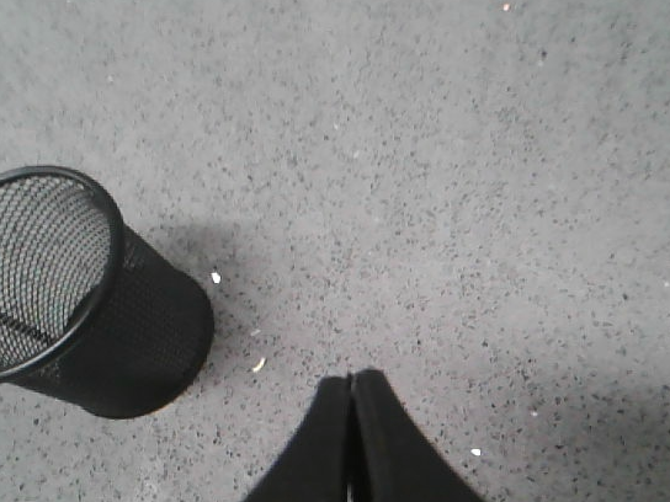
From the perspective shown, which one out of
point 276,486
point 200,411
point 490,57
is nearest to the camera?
point 276,486

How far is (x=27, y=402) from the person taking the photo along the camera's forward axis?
0.31 metres

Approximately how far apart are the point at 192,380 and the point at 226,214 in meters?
0.09

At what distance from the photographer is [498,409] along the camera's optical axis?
26.4 cm

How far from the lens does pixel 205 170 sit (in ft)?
1.17

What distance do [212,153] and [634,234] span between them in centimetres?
23.3

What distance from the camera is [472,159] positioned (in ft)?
1.06

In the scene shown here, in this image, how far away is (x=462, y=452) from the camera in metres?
0.26

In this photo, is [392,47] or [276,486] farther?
[392,47]

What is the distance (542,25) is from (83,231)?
27.7 cm

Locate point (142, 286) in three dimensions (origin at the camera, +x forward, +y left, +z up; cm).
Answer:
(24.5, 7.7, -1.4)

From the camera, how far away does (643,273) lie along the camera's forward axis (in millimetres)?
277

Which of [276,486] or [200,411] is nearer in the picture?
[276,486]

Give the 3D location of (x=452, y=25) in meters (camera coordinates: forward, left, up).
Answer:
(0.367, -0.071, 0.137)

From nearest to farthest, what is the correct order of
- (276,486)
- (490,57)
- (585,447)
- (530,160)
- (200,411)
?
(276,486) → (585,447) → (200,411) → (530,160) → (490,57)

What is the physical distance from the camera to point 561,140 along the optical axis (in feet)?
1.04

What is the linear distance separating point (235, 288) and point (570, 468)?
17.9cm

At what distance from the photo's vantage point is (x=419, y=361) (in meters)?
0.28

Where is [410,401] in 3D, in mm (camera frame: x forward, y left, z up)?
(273, -34, -69)

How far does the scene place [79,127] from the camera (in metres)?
0.39

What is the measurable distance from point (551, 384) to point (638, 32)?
209mm

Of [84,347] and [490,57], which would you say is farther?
[490,57]

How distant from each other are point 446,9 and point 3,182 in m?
0.27
